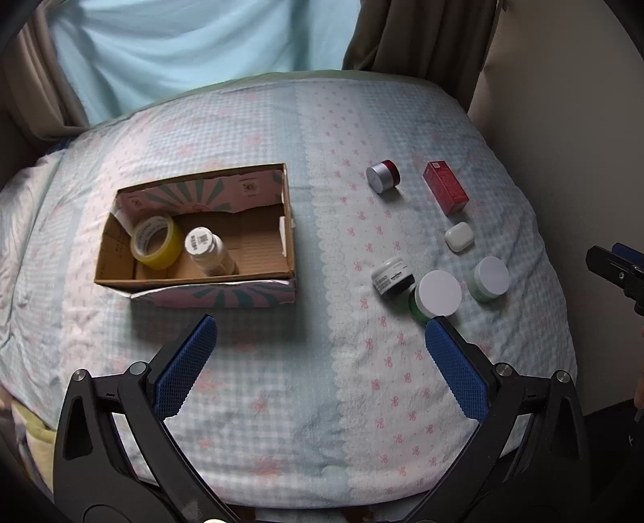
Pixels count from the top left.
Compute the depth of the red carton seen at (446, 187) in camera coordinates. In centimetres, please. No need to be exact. roughly 39 centimetres
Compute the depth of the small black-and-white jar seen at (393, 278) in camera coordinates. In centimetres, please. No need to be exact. roughly 31 centimetres
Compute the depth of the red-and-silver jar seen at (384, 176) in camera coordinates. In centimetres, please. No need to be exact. roughly 39 centimetres
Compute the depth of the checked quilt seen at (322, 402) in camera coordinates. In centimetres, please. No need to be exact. roughly 27 centimetres
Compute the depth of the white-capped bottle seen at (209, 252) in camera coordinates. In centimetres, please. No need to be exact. roughly 27 centimetres
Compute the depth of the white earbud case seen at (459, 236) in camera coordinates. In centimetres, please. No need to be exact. roughly 37 centimetres
